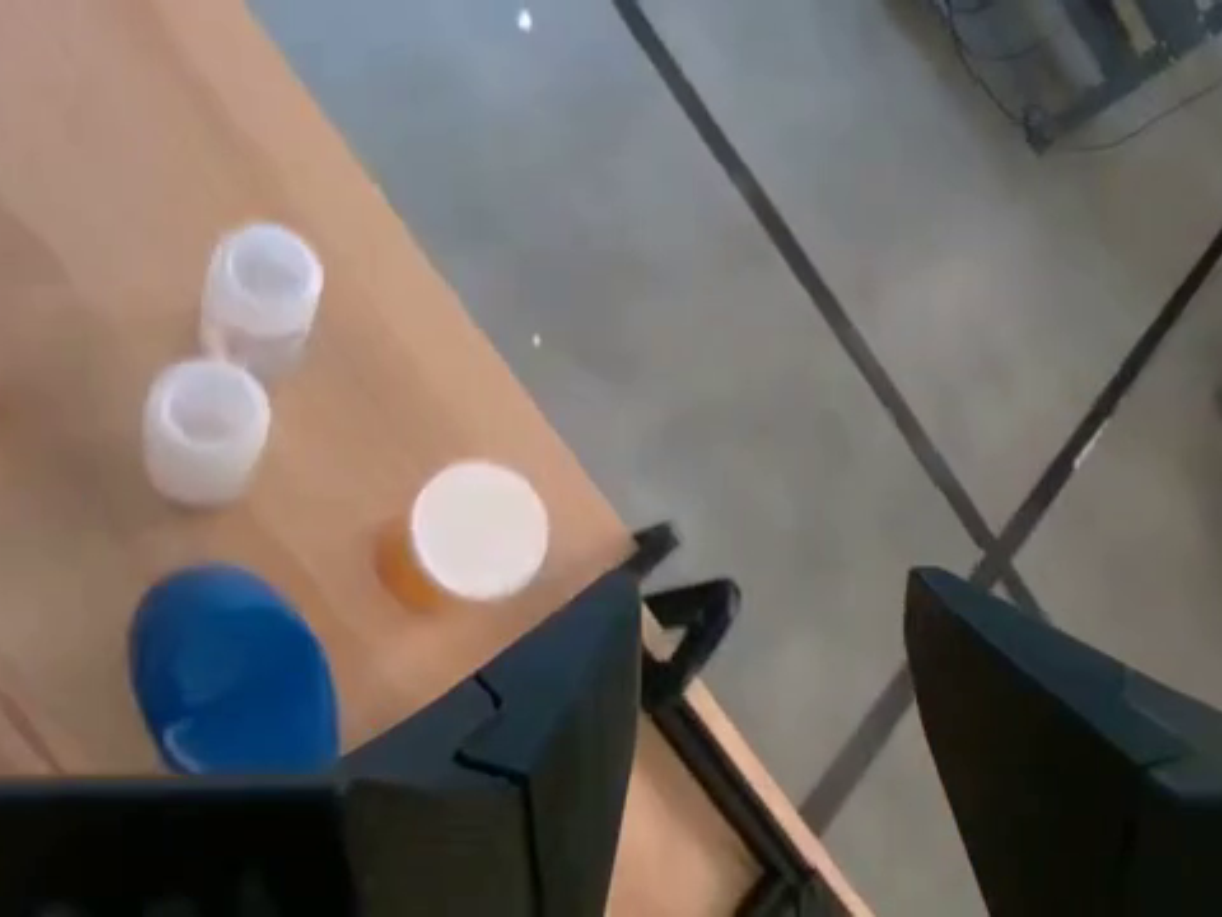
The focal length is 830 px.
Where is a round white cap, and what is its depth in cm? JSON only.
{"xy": [479, 523], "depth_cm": 26.5}
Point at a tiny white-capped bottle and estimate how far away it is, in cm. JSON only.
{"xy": [266, 271], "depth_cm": 26.4}
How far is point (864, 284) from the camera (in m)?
2.117
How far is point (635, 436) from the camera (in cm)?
161.0
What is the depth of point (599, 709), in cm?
7.7
